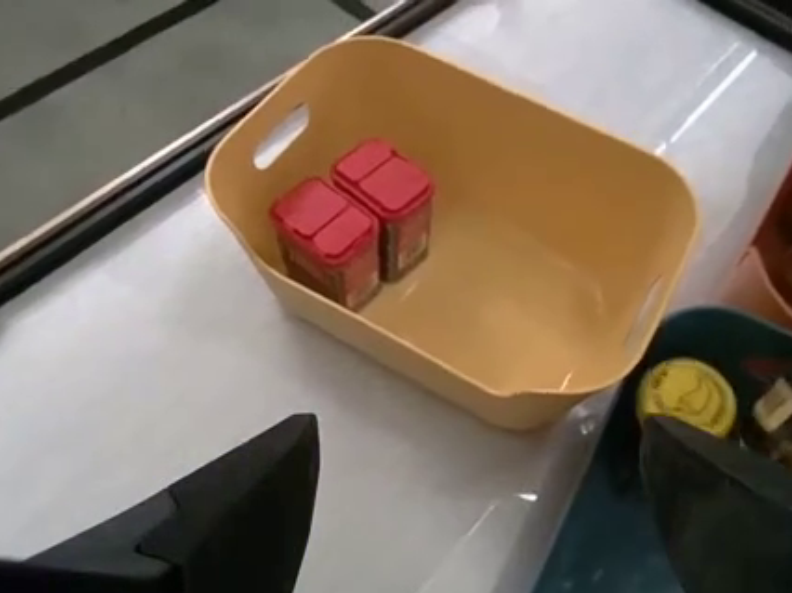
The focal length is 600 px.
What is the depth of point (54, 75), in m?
1.682
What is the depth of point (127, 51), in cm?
174.2
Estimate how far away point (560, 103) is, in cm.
57.4
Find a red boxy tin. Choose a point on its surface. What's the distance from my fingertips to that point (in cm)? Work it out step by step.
Where the fingertips would meet: pixel (488, 445), depth: about 11.0 cm
Red boxy tin: pixel (380, 177), depth: about 41.4 cm
Forward = object depth - fingertip depth = 41.4 - 11.0 = 30.4 cm
Right of the fingertips: about -4.6 cm
Down from the fingertips: about -13.1 cm
Straight-line distance = sqrt(forward^2 + right^2 + down^2) = sqrt(30.4^2 + (-4.6)^2 + (-13.1)^2) = 33.4 cm
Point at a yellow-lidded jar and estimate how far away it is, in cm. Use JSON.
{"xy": [685, 391], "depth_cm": 32.9}
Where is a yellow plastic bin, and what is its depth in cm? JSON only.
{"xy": [515, 324], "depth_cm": 45.9}
